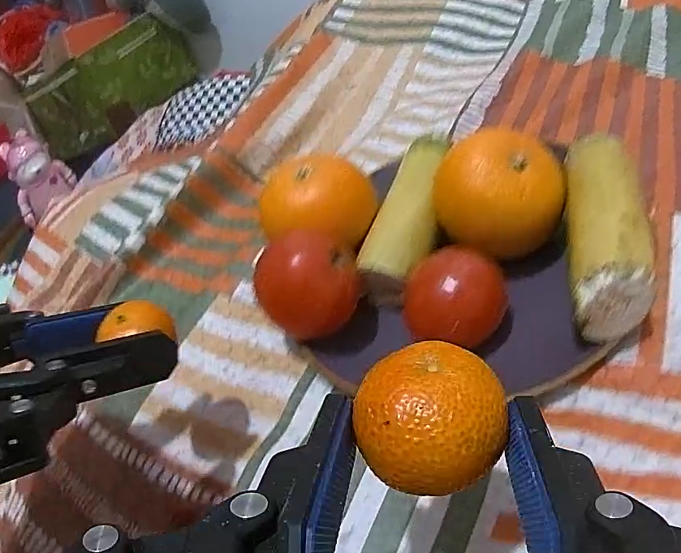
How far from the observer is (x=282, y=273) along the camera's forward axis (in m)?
0.218

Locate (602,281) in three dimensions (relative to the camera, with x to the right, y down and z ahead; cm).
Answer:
(9.4, 0.2, 16.5)

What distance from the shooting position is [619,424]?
0.540 ft

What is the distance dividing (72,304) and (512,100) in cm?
35.8

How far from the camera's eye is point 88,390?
5.66 inches

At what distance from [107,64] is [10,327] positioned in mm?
1383

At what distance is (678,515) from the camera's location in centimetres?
12.7

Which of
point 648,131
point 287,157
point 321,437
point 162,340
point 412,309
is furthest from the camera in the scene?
point 287,157

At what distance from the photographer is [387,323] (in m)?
0.244

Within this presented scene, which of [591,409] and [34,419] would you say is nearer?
[34,419]

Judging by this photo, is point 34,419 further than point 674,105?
No

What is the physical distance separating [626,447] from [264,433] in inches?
6.09

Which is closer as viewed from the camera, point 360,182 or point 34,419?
point 34,419

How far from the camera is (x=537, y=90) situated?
341 millimetres

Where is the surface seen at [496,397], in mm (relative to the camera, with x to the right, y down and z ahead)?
(33, 27, 103)

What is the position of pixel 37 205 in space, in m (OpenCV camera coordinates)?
(-0.610, -0.141, 0.863)

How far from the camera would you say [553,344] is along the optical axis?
19.7 centimetres

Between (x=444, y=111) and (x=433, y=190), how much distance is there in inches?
5.68

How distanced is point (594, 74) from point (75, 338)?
38.2 centimetres

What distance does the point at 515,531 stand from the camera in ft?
0.495

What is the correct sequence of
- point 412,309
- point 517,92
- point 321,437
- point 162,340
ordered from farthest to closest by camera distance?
point 517,92, point 412,309, point 162,340, point 321,437

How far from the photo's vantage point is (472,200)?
0.221 m

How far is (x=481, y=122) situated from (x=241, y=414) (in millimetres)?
256
